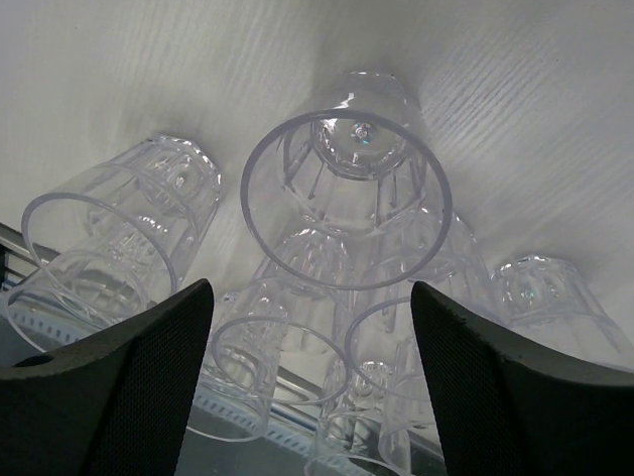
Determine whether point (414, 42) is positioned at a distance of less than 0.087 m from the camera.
No
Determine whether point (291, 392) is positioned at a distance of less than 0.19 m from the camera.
No
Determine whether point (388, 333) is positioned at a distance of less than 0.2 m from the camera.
No
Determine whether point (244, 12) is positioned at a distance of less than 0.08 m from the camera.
No
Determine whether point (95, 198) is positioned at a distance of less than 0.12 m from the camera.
No
